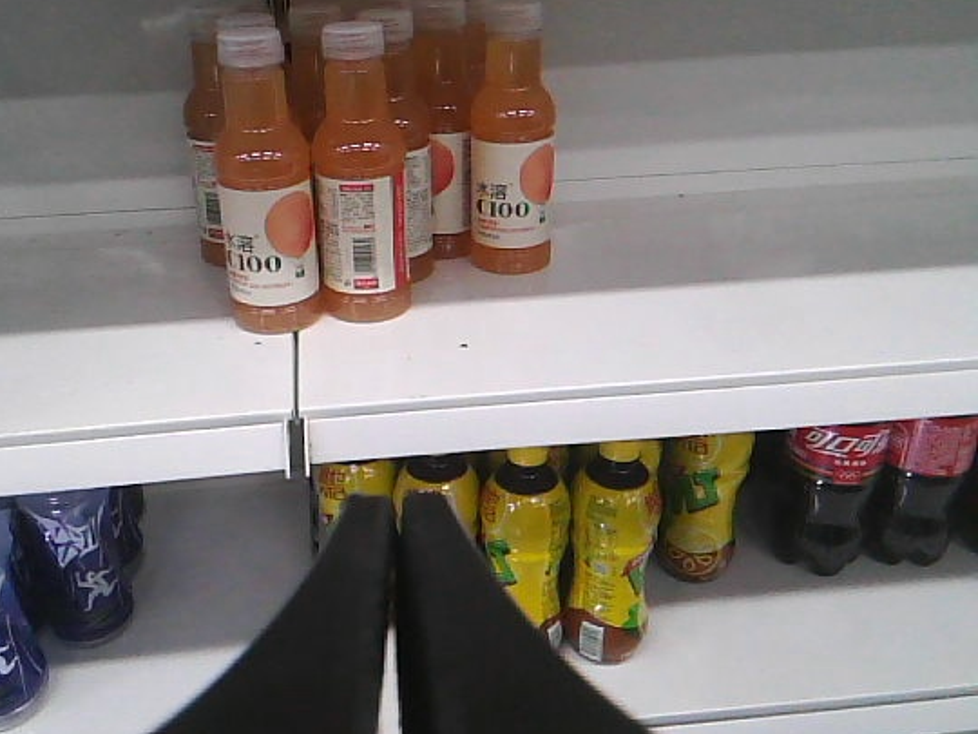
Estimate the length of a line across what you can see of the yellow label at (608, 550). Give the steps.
Actual size ≈ 5.3 cm
Edges: (574, 547), (646, 554)
Apparent size = √((646 − 574)² + (554 − 547)²) = 72 px
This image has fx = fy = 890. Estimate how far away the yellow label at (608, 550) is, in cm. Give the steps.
Distance from the camera = focal length × actual size ÷ apparent size = 890 × 5.3 ÷ 72 = 65.5 cm
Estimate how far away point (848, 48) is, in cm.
81.3
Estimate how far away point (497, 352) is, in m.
0.590
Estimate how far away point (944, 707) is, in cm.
69.5
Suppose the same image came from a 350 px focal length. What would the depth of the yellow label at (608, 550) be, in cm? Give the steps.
Distance from the camera = focal length × actual size ÷ apparent size = 350 × 5.3 ÷ 72 = 25.8 cm
